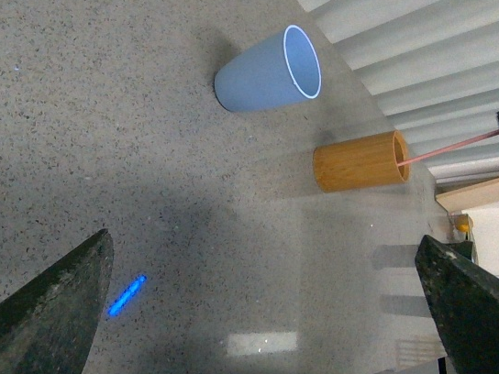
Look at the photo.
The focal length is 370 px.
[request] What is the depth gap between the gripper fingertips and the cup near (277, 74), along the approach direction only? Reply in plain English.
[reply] Approx. 11 in.
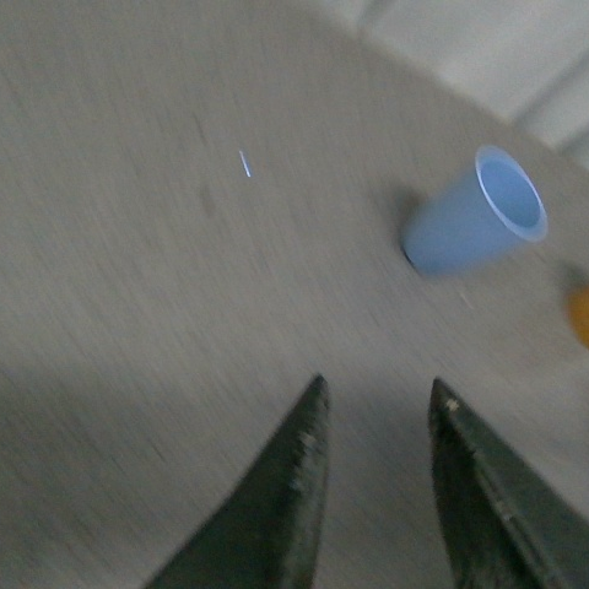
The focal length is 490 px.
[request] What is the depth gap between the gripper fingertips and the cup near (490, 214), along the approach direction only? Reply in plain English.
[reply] Approx. 11 in.
